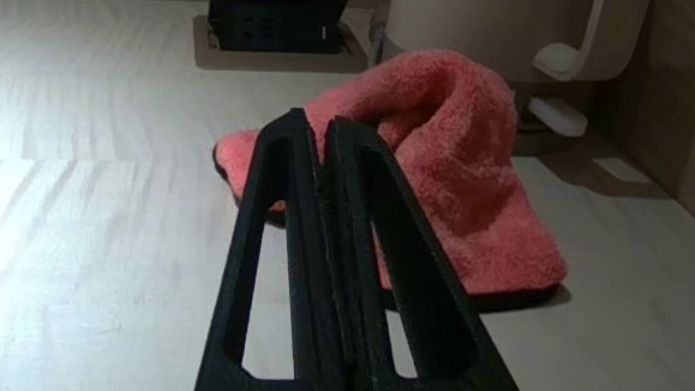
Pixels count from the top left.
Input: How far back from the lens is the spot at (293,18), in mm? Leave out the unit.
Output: 637
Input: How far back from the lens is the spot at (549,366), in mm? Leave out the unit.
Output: 332
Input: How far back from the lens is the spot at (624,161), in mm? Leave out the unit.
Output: 512
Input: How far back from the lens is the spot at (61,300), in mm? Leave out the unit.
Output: 323
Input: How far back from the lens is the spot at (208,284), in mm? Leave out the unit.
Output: 350
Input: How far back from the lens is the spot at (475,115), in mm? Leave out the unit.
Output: 360
